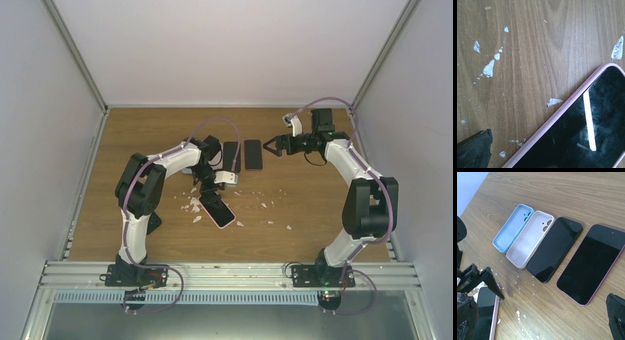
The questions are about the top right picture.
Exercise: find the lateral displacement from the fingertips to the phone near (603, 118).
Best guess: 0.042 m to the right.
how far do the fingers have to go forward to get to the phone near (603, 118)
0.032 m forward.
